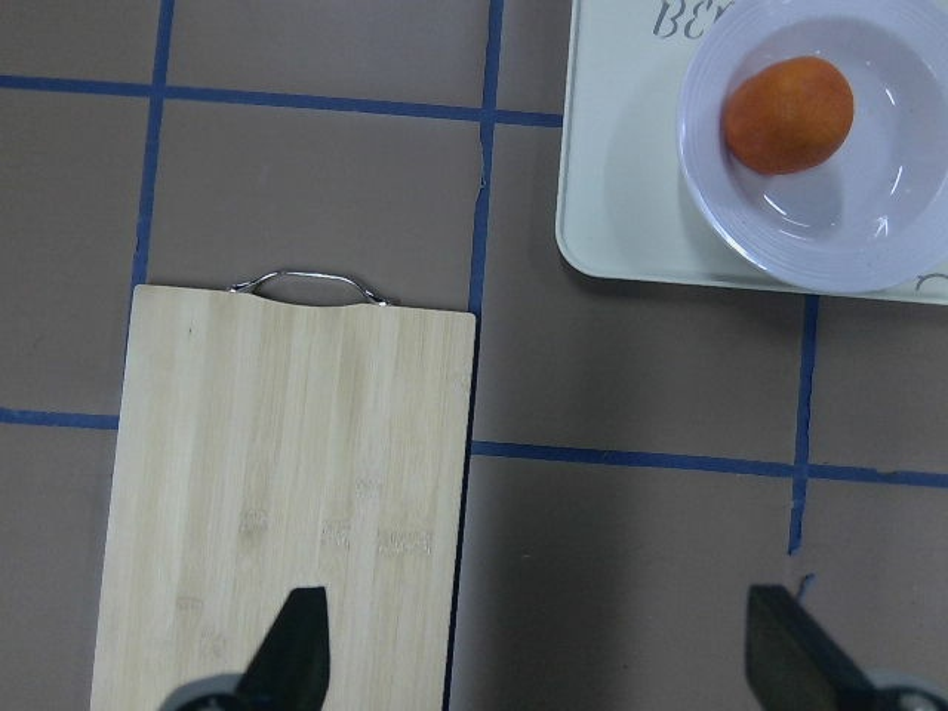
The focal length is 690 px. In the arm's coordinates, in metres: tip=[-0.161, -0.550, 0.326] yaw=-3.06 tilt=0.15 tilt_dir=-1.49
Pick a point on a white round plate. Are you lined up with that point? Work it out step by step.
White round plate: at (853, 222)
Where the gripper would land: (496, 457)
Error right in the picture ≈ 0.259 m
Error up in the picture ≈ 0.166 m
Picture right, in the arm's axes = (cos(yaw), sin(yaw)) = (cos(-3.06), sin(-3.06)) = (-0.997, -0.082)
Picture up, in the arm's axes = (-sin(yaw), cos(yaw)) = (0.082, -0.997)
Move = error right × picture right + error up × picture up = 0.259 × (-0.997, -0.082) + 0.166 × (0.082, -0.997) = (-0.245, -0.187) m
Target = tip + move = (-0.161, -0.550) + (-0.245, -0.187) = (-0.406, -0.737) m
Length of the move = √((-0.245)² + (-0.187)²) = 0.308 m
Lined up (within 0.02 m)? 0.308 ≥ 0.02, so no
